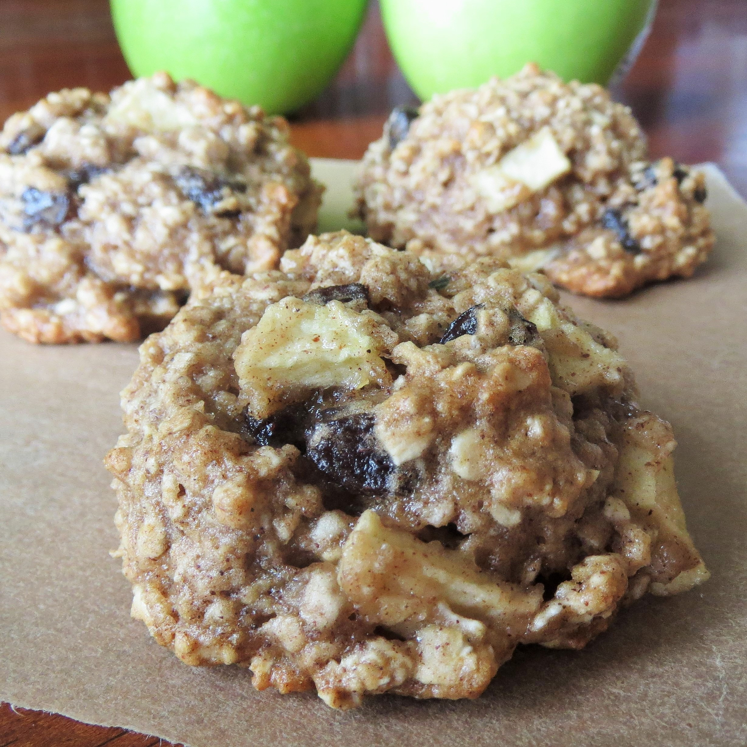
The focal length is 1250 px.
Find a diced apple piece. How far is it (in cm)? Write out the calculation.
Pixel: (424, 581)
Opposite edges: (342, 556), (535, 612)
Span in pixels = √((535 - 342)² + (612 - 556)²) = 201 px
Real span ≈ 2.1 cm
Depth = focal length × real span / span in pixels = 1250 × 2.1 / 201 = 13.1 cm
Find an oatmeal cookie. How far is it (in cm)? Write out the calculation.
Pixel: (389, 474)
Opposite edges: (107, 461), (672, 483)
Span in pixels = √((672 - 107)² + (483 - 461)²) = 565 px
Real span ≈ 6.2 cm
Depth = focal length × real span / span in pixels = 1250 × 6.2 / 565 = 13.7 cm
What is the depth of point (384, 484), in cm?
13.5
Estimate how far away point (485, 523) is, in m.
0.134
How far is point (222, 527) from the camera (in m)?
0.134
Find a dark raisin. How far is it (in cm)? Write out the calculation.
Pixel: (350, 453)
Opposite edges: (315, 424), (388, 484)
Span in pixels = √((388 - 315)² + (484 - 424)²) = 94 px
Real span ≈ 1.0 cm
Depth = focal length × real span / span in pixels = 1250 × 1.0 / 94 = 13.3 cm
